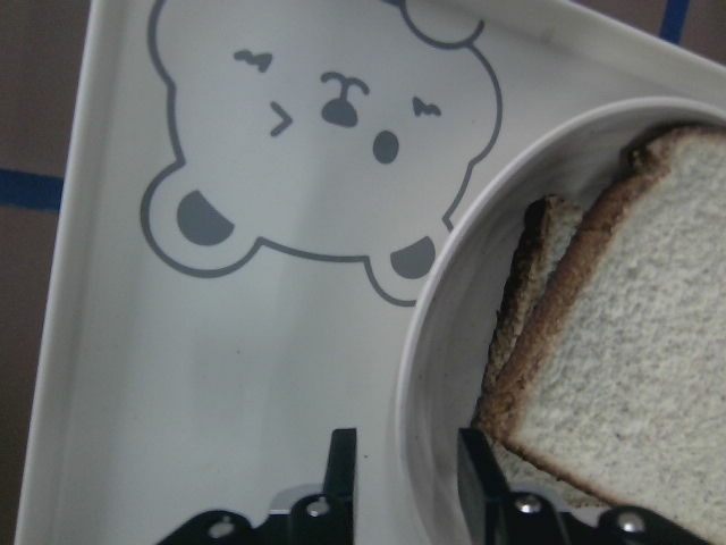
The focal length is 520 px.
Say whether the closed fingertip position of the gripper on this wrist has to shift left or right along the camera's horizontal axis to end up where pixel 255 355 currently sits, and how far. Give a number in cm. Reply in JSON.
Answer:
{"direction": "left", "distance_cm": 5.2}

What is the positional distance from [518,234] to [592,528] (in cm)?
10.7

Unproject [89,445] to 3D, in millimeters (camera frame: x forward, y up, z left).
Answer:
(174, -58, 93)

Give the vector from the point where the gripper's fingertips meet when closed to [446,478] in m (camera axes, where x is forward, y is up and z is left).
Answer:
(0.030, -0.017, -0.017)

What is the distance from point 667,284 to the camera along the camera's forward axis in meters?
0.179

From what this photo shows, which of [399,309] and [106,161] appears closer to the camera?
[106,161]

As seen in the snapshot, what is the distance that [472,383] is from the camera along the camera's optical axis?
0.195 meters

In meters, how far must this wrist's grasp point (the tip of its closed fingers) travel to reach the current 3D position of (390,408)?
0.044

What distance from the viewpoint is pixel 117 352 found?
175 mm

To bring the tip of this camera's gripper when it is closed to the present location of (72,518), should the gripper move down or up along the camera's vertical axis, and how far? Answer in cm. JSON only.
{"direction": "down", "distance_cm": 2.3}

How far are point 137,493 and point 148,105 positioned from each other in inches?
5.17

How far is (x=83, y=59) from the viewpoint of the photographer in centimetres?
16.4

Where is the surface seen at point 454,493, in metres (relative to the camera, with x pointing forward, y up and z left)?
(0.192, -0.081, -0.032)

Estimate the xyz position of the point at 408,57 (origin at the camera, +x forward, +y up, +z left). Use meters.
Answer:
(0.188, 0.077, -0.015)

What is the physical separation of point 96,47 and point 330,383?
13.6cm

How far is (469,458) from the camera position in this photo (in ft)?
0.460

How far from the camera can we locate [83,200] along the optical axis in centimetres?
16.6

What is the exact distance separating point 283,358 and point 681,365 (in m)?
0.139

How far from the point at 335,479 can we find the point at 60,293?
0.348 feet

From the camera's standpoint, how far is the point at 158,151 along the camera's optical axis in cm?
17.4

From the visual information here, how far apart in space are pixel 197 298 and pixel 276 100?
0.073m

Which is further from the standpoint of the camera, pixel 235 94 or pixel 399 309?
pixel 399 309

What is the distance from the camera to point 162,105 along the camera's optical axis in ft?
0.568

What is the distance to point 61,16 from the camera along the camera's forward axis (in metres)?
0.163

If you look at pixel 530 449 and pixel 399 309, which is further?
pixel 399 309
